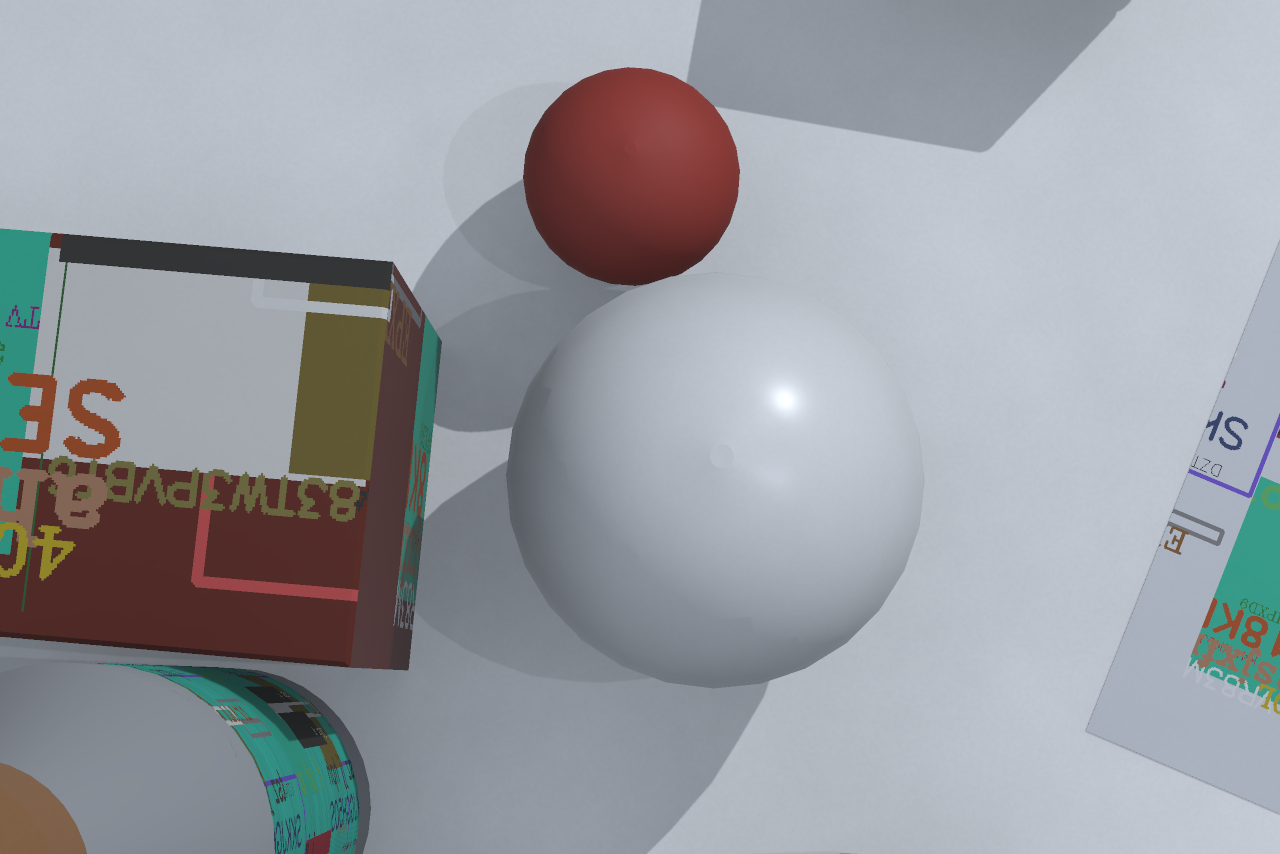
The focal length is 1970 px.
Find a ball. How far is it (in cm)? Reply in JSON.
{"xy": [715, 480], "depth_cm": 30.4}
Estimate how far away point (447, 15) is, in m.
0.388
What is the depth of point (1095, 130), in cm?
38.4
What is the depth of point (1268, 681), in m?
0.370
